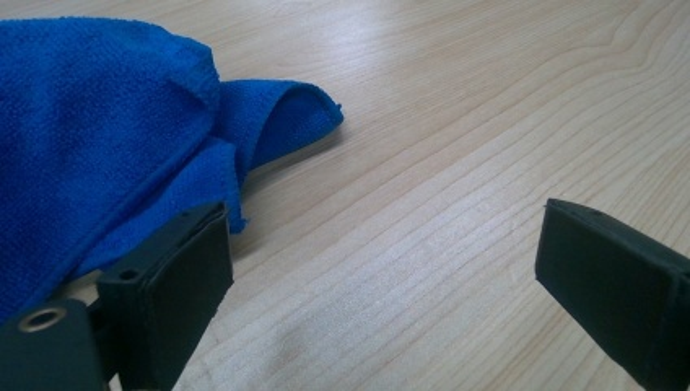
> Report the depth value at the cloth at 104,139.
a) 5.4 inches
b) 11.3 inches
a)
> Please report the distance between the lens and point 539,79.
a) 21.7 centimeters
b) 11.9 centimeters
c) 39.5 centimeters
a)
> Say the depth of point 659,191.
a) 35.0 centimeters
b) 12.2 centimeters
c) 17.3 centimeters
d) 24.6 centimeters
c)
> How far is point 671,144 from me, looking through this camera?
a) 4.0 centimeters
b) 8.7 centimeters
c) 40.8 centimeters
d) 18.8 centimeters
d)
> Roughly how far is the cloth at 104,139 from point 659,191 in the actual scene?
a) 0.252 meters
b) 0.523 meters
a)
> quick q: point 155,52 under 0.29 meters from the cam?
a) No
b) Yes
b)
